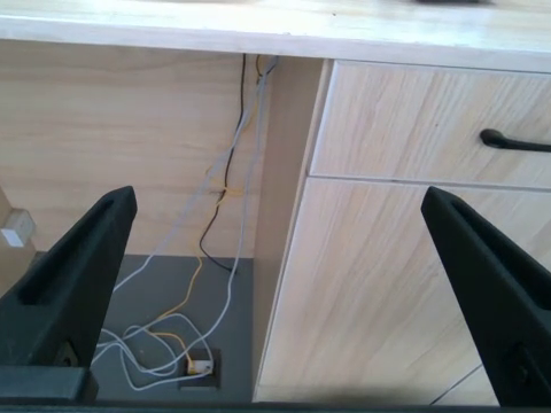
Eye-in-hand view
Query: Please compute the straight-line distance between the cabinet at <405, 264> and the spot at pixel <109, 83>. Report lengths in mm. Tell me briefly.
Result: approx 734 mm
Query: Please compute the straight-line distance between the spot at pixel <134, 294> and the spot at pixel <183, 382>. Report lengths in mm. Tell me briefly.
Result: approx 317 mm
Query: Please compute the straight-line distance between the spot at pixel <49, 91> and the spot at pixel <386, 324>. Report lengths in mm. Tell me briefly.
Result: approx 856 mm
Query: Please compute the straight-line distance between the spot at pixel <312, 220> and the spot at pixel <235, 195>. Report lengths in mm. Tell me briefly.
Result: approx 694 mm
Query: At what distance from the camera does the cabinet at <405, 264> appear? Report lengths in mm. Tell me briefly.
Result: The cabinet at <405, 264> sits about 477 mm away.
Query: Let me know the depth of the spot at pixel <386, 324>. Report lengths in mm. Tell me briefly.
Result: It's about 601 mm away.
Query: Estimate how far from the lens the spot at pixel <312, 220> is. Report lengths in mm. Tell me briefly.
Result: Close to 410 mm.
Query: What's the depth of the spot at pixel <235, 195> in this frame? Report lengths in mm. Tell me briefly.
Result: I'd estimate 1086 mm.
